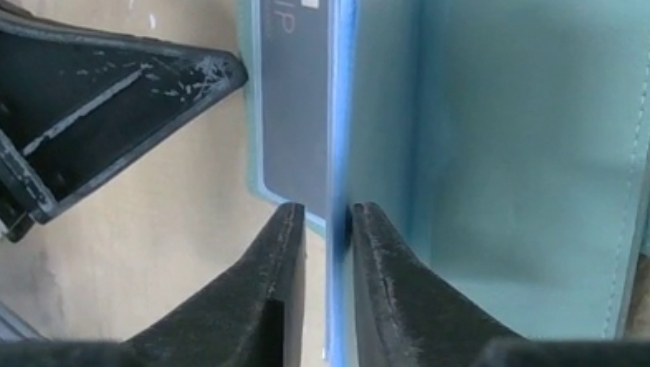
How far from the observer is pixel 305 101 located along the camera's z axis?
0.749 feet

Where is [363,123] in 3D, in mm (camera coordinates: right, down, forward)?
(8, -13, 148)

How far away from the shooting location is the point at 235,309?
90 millimetres

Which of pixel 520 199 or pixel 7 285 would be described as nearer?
pixel 520 199

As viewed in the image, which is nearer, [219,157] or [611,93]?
[611,93]

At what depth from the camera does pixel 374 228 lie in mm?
124

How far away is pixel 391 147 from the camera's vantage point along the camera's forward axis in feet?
0.559

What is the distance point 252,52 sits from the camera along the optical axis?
0.245 metres

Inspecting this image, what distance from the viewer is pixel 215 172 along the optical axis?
30.7 cm

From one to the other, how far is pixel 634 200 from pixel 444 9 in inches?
2.54

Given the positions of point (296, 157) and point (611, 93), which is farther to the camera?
point (296, 157)

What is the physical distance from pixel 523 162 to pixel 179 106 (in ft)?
0.402

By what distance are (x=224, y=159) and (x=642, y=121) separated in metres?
0.187

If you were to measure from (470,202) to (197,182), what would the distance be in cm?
16.8

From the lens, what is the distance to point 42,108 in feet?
0.755

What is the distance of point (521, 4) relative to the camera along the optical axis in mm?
159

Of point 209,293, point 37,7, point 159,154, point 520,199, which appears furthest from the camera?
point 37,7

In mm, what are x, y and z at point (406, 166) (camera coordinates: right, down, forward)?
(21, -5, 183)

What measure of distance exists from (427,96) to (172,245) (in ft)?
0.686

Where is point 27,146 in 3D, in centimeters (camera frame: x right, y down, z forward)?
(-9.6, -1.2, 23.3)

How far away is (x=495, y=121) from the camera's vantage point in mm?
172

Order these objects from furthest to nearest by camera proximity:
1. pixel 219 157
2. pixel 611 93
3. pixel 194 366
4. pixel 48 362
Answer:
pixel 219 157 → pixel 611 93 → pixel 194 366 → pixel 48 362

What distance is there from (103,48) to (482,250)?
13.2cm
